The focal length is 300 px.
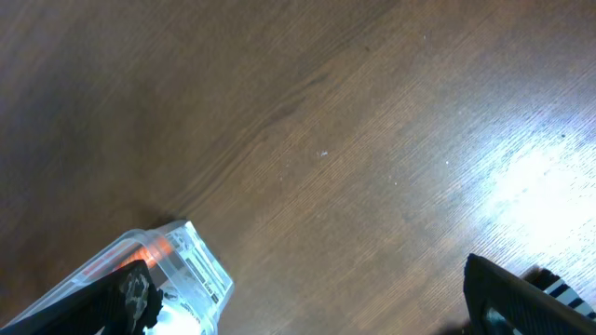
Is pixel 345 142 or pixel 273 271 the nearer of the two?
pixel 345 142

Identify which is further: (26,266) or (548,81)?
(26,266)

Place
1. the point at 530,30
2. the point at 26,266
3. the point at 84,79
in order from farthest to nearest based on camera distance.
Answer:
1. the point at 26,266
2. the point at 84,79
3. the point at 530,30

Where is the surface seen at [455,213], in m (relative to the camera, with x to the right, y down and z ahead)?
(0.179, 0.053, 0.335)

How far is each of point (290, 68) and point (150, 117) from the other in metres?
0.183

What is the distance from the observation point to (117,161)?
382 mm

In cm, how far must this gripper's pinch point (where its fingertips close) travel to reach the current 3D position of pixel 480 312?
5.2

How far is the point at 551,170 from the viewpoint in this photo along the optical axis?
0.319 meters

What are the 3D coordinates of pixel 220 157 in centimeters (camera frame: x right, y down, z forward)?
(-9.0, -1.0, 36.4)

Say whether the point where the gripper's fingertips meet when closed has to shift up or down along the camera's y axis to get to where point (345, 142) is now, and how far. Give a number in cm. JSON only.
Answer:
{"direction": "up", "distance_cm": 6.2}

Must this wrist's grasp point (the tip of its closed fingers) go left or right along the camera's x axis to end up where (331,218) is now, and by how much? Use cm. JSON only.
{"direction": "right", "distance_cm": 4.2}

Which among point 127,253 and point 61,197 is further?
point 61,197

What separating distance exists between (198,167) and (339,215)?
0.179 metres

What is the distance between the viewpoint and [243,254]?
1.214 feet

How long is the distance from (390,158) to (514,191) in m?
0.137

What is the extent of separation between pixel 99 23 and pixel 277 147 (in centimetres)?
27.1

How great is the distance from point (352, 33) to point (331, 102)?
7.8 centimetres

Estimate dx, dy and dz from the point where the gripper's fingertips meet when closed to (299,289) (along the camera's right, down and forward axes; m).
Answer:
(0.005, 0.115, 0.270)

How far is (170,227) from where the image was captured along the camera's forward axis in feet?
1.162

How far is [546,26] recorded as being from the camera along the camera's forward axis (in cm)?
30.8

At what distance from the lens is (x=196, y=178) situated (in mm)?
370

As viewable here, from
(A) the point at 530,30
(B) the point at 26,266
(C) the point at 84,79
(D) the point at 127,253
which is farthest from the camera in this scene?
(B) the point at 26,266

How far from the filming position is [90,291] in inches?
2.80

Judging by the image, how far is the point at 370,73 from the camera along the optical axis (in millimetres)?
335

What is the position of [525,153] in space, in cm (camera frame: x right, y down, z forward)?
(24.7, -1.4, 32.0)

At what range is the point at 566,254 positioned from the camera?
324mm

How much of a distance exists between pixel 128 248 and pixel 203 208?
0.105 meters
